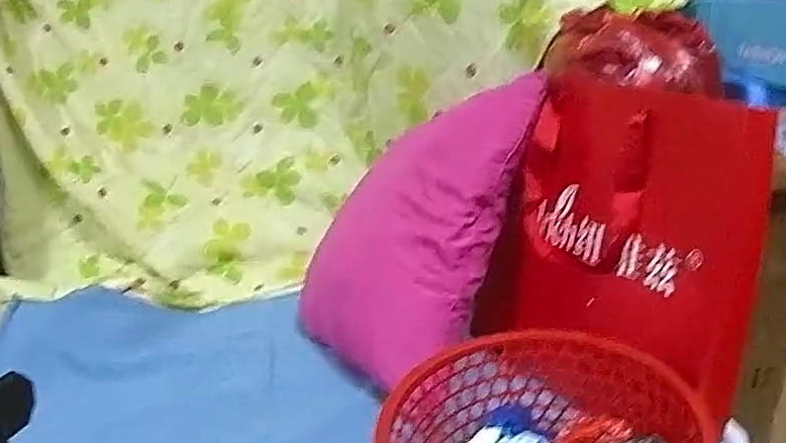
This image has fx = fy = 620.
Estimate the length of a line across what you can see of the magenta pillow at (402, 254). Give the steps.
True size: about 32.2 cm
Opposite edges: (365, 374), (448, 109)
Apparent size = sqrt((448 - 365)^2 + (374 - 109)^2) = 278 px
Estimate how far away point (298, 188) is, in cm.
117.2
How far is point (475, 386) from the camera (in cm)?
51.8
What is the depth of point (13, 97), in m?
0.945
